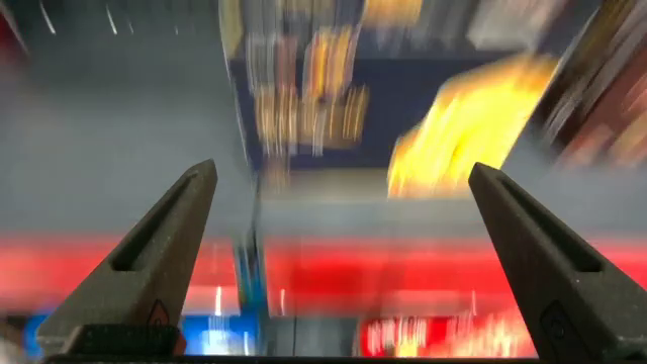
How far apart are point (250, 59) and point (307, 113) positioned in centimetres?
4.1

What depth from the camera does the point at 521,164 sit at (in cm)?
23.9

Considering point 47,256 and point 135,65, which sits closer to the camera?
point 47,256

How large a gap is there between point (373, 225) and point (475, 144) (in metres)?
0.079

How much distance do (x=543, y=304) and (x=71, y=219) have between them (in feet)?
0.818

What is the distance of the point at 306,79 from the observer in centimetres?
16.6

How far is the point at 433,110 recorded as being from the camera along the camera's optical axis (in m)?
0.180

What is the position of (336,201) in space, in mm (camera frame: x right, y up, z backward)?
(10, -13, -217)

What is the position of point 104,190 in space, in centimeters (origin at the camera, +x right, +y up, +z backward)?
(-14.8, -0.6, -22.4)

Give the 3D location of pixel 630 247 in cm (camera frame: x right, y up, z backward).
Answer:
(18.7, -4.0, -19.7)

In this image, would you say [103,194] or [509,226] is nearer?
[509,226]

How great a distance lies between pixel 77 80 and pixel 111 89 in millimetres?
40

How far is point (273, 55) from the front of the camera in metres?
0.157

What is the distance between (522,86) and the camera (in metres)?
0.170

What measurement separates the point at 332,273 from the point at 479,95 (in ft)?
0.426

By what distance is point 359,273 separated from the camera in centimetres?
20.0

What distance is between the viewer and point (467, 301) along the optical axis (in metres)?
0.214

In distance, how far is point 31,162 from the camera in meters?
0.240

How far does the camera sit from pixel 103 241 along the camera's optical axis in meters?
0.200

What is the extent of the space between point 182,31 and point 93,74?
4.09 inches

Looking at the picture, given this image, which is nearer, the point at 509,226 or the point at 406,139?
the point at 509,226

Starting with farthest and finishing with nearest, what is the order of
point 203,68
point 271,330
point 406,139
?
1. point 271,330
2. point 203,68
3. point 406,139

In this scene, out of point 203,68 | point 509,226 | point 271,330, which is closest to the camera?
point 509,226
